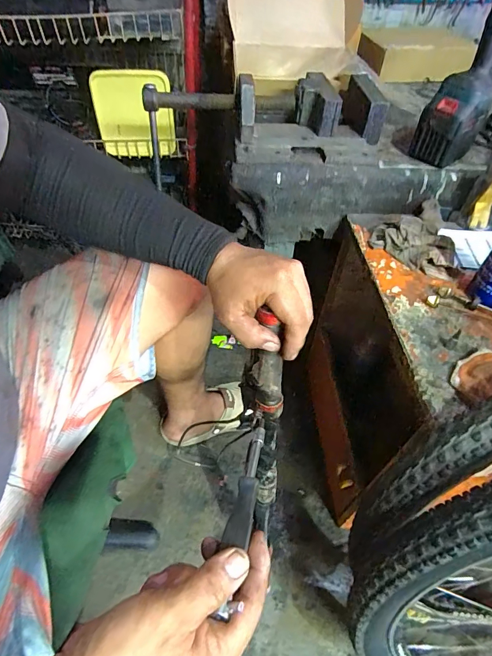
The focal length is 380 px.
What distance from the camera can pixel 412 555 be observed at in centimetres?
37.2

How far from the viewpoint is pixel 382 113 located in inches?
25.49

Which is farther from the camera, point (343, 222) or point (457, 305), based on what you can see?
point (343, 222)

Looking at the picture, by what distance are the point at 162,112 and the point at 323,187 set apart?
1.827ft

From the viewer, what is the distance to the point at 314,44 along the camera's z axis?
0.896m

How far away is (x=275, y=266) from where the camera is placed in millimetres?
365

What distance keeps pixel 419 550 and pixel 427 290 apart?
36.3 cm

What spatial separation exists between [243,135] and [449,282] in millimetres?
419

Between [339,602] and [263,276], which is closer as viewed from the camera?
[263,276]

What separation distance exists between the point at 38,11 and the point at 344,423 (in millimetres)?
1104

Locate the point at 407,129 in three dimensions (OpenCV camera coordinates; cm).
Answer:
(34.6, -42.5, 81.2)

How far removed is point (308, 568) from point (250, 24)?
121.9cm

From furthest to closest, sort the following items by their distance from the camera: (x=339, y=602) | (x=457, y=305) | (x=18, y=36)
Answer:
1. (x=18, y=36)
2. (x=339, y=602)
3. (x=457, y=305)

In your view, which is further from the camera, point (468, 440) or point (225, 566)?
point (468, 440)

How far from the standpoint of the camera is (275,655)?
0.661 meters

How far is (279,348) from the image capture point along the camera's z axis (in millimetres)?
383

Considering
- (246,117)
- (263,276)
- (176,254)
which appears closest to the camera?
(263,276)

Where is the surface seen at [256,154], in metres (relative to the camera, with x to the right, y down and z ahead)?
(0.019, -0.303, 0.662)

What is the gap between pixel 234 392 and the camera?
89.7 centimetres

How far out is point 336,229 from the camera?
0.744 metres

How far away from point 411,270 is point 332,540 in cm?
56.3

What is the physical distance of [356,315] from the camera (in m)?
0.862

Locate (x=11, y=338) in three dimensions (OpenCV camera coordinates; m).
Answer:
(-0.280, 0.013, 0.451)
